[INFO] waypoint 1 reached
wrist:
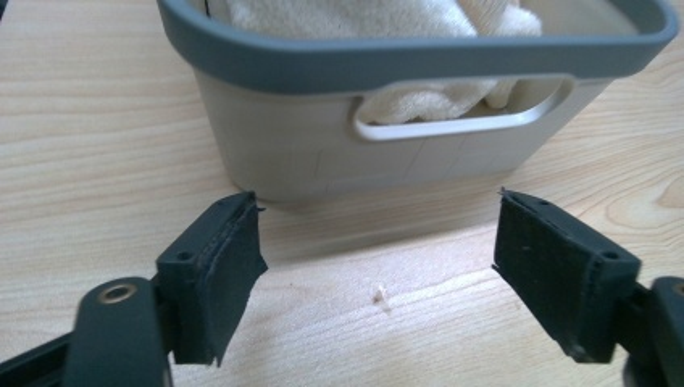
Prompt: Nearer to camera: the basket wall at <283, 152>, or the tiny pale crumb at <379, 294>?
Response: The basket wall.

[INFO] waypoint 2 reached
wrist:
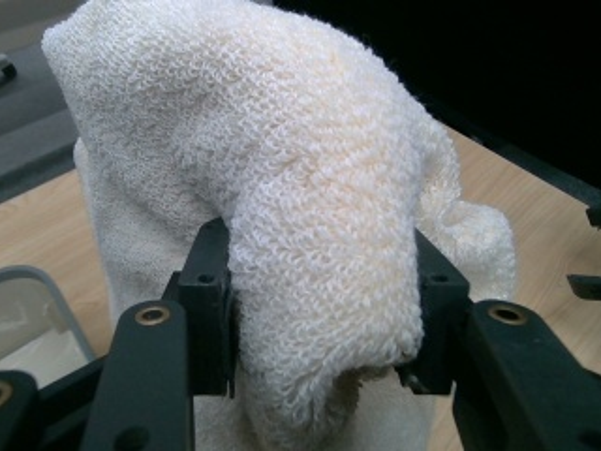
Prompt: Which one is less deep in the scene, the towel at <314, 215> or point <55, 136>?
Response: The towel at <314, 215>.

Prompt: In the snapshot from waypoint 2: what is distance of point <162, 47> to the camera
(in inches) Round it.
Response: Approx. 3 inches.

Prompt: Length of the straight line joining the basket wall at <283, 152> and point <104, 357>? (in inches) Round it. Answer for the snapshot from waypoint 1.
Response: Approx. 4 inches.

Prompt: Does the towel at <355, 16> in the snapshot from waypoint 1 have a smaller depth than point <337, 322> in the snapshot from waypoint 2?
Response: No.

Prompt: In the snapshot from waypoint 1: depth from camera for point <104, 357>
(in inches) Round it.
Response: Approx. 2 inches.

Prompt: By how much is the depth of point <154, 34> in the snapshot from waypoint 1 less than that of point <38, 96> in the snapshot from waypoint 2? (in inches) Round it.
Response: 52 inches.

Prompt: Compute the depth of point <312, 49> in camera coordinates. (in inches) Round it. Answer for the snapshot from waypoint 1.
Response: Approx. 3 inches.

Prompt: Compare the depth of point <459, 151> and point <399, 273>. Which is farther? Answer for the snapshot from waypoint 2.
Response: Point <459, 151>.

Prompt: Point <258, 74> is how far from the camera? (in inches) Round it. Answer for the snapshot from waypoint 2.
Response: Approx. 3 inches.

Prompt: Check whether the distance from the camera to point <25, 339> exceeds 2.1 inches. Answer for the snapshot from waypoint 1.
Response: Yes.

